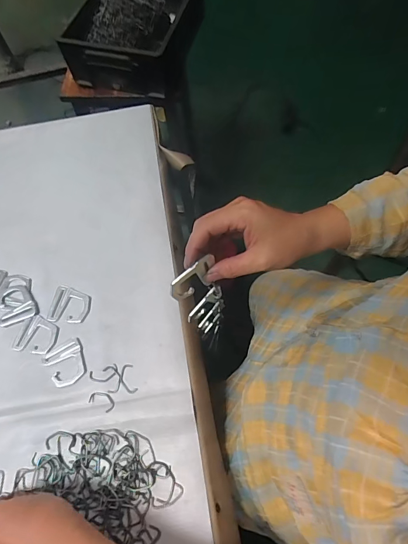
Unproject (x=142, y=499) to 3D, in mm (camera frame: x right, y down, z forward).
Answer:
(-64, 237, 381)

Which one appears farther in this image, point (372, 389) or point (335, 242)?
point (335, 242)

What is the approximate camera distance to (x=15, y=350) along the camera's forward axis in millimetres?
448

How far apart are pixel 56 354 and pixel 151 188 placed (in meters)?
0.267

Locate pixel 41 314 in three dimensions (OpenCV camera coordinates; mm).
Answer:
(-211, 54, 465)

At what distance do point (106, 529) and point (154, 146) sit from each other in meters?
0.496

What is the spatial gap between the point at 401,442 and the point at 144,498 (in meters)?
0.277

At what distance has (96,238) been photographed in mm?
513

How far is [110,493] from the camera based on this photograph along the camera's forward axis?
0.383 metres

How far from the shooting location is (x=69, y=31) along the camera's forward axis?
0.766 m

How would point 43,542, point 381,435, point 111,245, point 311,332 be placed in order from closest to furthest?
point 381,435 < point 43,542 < point 311,332 < point 111,245

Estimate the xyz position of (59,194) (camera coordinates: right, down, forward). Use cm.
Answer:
(-21.9, -11.7, 53.9)

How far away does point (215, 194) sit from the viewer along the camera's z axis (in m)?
1.552

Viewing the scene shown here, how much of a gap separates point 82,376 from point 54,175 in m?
0.308

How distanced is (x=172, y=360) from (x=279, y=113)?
4.641 feet

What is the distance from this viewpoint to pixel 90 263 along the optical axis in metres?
0.495

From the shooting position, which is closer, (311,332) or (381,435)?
(381,435)

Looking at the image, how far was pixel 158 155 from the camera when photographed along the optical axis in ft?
1.819

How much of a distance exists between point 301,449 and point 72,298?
0.322m

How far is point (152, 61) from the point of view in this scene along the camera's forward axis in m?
0.729

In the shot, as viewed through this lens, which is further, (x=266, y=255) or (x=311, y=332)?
(x=311, y=332)

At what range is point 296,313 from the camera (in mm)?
551

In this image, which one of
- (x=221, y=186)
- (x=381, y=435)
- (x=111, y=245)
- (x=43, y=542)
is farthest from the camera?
(x=221, y=186)
